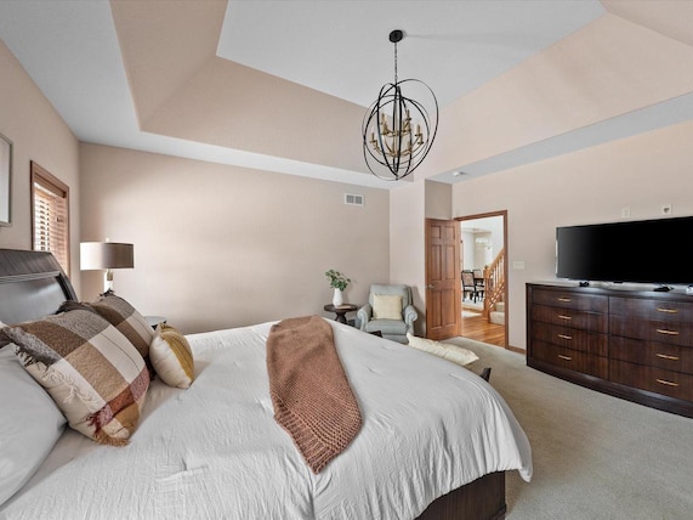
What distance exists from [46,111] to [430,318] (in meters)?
4.89

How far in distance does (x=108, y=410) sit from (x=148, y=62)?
7.92 ft

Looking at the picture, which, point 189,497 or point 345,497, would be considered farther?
point 345,497

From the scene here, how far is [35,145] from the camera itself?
1.98 metres

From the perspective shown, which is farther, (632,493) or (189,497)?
(632,493)

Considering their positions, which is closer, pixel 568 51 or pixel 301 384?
pixel 301 384

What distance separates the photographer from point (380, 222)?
5156 millimetres

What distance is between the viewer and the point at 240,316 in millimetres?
3874

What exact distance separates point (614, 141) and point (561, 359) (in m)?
2.47

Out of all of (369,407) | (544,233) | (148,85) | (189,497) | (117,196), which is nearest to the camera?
(189,497)

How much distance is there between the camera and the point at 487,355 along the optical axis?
4.11 m

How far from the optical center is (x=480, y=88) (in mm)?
3575

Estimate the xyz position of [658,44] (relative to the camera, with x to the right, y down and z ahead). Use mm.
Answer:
(2479, -1714, 2406)

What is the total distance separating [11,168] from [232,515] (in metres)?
2.16

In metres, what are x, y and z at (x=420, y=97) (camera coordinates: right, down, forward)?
(0.94, -2.08, 3.80)

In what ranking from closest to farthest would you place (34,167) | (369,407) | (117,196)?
(369,407)
(34,167)
(117,196)

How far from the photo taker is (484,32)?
2.67 meters

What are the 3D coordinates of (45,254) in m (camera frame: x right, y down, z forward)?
(-1.96, -0.03, 1.87)

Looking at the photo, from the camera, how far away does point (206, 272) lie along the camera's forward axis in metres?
3.64

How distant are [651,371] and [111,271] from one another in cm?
523

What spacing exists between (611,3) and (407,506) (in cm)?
361

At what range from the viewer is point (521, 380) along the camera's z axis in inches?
130

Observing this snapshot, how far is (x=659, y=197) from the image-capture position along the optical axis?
3.04m
